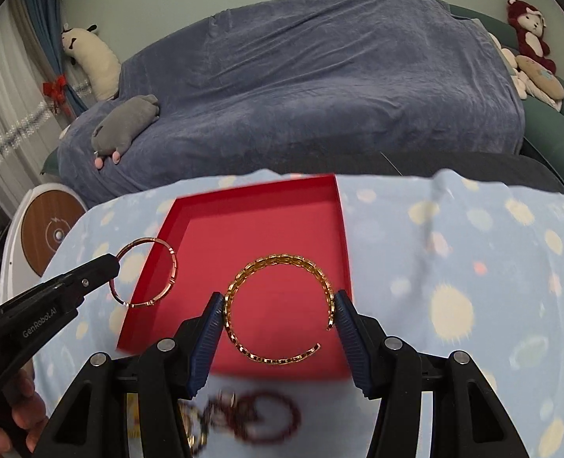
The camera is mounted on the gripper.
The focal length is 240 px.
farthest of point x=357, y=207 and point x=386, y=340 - point x=357, y=207
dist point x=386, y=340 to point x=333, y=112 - 80.7 cm
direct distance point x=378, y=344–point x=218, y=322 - 7.1 cm
